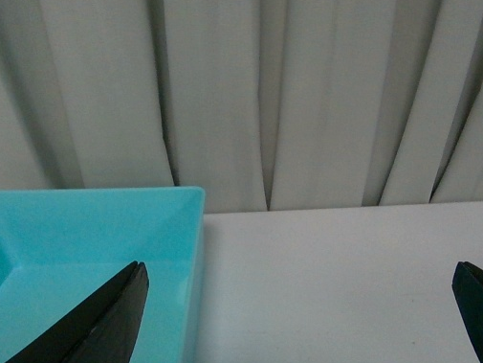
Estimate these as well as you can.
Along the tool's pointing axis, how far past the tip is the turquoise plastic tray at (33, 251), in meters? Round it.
0.27 m

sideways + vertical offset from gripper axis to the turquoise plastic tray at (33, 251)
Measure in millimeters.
left by 273 mm and down by 222 mm

